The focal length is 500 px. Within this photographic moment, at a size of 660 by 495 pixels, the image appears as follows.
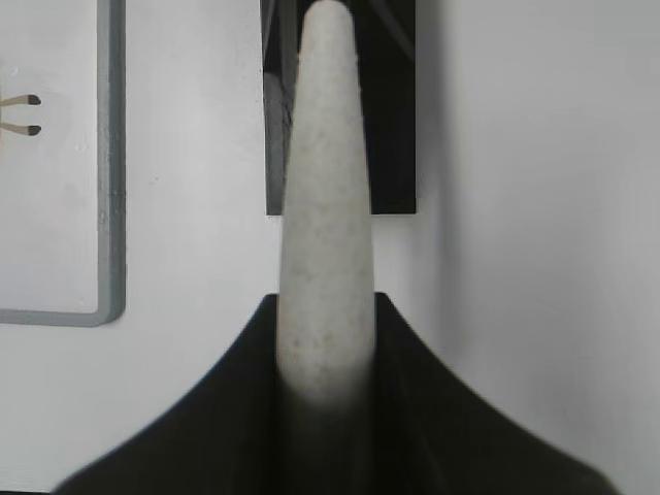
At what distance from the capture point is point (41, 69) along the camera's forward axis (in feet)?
0.923

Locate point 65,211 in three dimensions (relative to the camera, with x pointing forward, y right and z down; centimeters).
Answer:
(28.8, -15.0, -0.9)

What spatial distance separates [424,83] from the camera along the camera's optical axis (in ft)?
0.906

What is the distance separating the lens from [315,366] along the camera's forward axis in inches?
3.44

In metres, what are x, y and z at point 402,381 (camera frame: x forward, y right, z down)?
(0.078, 0.011, 0.023)

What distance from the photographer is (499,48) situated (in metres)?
0.272

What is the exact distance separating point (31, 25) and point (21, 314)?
0.535ft

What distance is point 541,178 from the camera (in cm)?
27.7

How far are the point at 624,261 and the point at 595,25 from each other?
12.7cm

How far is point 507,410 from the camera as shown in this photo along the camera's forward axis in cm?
29.0

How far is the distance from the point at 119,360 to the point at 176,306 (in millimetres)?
47

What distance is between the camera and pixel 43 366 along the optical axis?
0.301 meters

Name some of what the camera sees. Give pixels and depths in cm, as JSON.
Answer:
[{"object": "black stand", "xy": [397, 124], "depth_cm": 27.6}]

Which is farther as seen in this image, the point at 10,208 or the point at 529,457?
the point at 10,208

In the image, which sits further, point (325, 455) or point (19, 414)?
point (19, 414)

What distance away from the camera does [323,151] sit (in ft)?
0.325

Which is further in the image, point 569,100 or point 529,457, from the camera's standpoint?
point 569,100

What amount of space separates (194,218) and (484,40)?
18.6 cm
